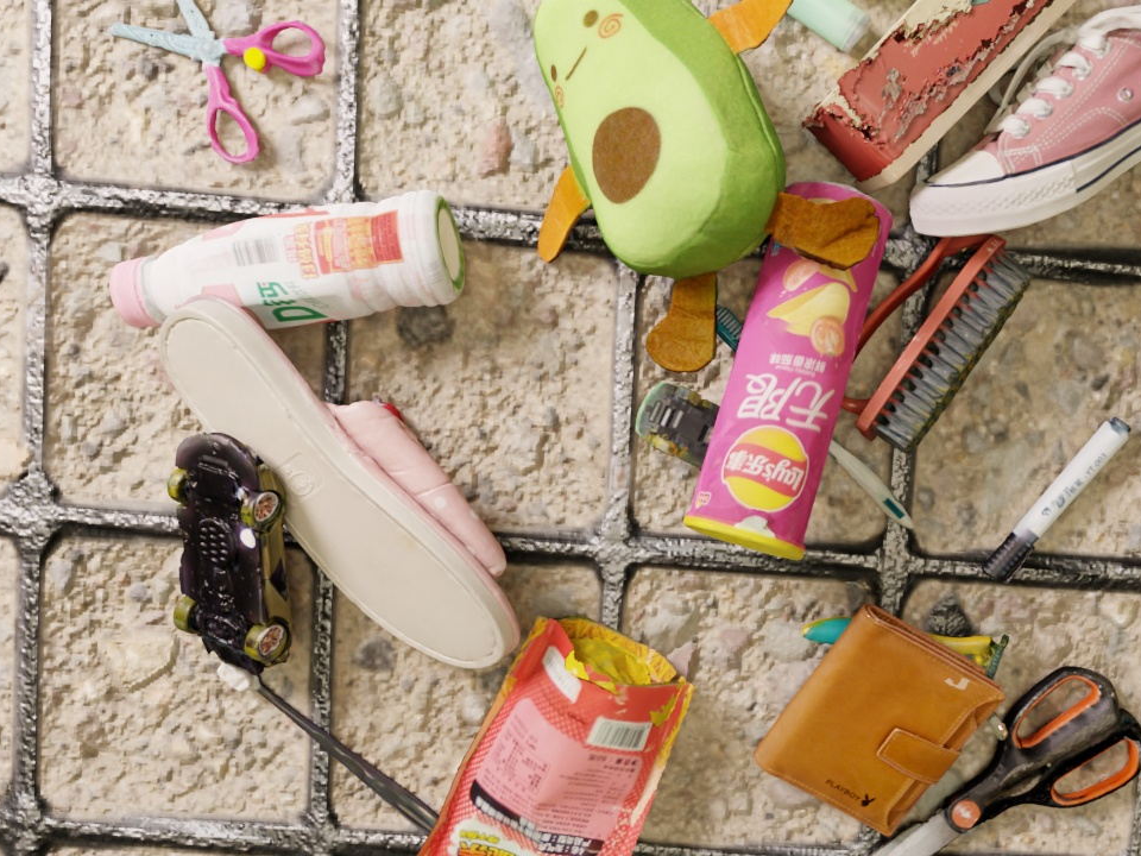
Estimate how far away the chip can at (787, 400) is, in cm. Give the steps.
Opposite edges: (874, 201), (780, 557)
True size parallel to the image plane ~ 21.5 cm
Apparent size = sqrt((874 - 780)**2 + (557 - 201)**2) = 368 px
Focal length ~ 1090 px
Depth = focal length * true size / apparent size = 1090 * 21.5 / 368 = 63.7 cm
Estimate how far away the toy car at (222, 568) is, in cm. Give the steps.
Opposite edges: (224, 434), (235, 666)
True size parallel to the image plane ~ 13.8 cm
Apparent size = sqrt((235 - 224)**2 + (666 - 434)**2) = 232 px
Depth = focal length * true size / apparent size = 1090 * 13.8 / 232 = 64.8 cm
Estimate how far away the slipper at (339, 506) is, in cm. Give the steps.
Opposite edges: (197, 299), (499, 662)
True size parallel to the image plane ~ 27.9 cm
Apparent size = sqrt((499 - 197)**2 + (662 - 299)**2) = 472 px
Depth = focal length * true size / apparent size = 1090 * 27.9 / 472 = 64.4 cm
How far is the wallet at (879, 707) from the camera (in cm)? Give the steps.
Opposite edges: (935, 636), (816, 798)
True size parallel to the image plane ~ 12.7 cm
Apparent size = sqrt((935 - 816)**2 + (798 - 636)**2) = 201 px
Depth = focal length * true size / apparent size = 1090 * 12.7 / 201 = 68.9 cm
